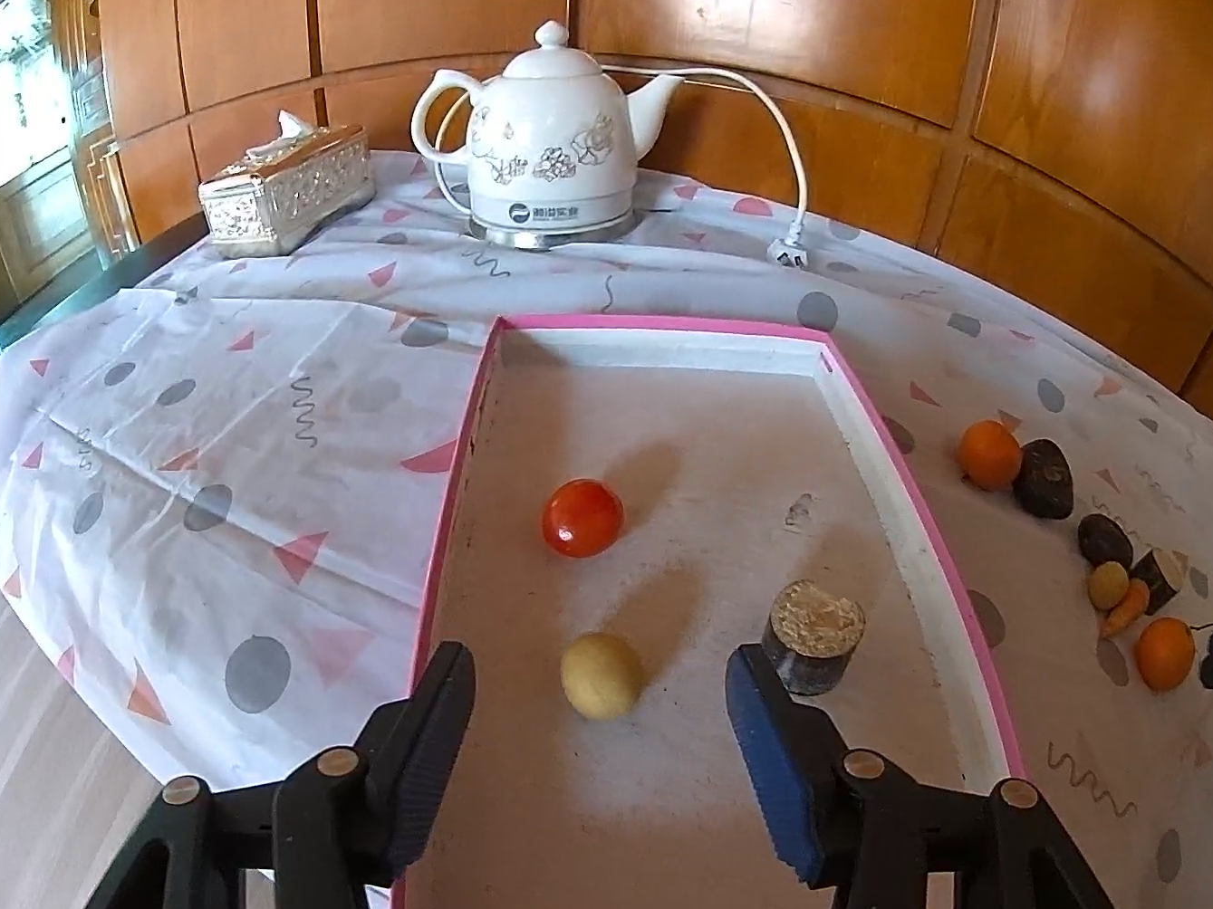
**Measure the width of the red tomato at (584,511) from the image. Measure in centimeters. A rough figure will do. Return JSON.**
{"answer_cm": 3}

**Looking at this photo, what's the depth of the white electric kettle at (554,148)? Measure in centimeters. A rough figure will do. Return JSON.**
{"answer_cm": 36}

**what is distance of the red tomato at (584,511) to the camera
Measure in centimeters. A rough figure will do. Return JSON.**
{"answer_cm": 20}

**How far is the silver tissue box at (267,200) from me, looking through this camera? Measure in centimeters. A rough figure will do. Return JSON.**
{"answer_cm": 40}

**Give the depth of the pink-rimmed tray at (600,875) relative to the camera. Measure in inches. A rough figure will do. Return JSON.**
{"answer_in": 5}

